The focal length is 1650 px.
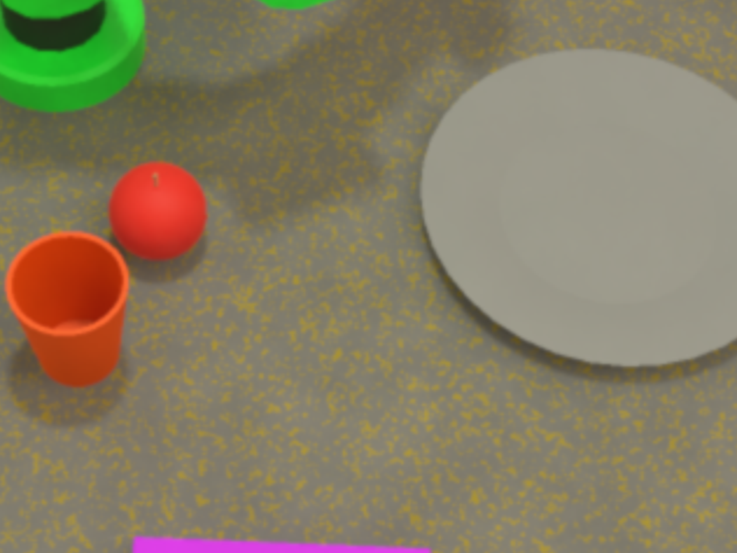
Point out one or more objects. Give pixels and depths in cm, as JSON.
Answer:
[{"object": "cup", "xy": [66, 299], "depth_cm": 99.5}, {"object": "plate", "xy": [612, 206], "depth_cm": 108.3}]

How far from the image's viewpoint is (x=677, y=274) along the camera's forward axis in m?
1.06

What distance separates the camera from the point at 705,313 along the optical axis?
40.74 inches

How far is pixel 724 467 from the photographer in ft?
3.25

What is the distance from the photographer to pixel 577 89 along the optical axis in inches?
44.25

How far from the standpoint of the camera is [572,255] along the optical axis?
1061 mm

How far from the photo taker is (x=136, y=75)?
3.674 ft

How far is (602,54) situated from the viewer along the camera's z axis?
1.13 metres
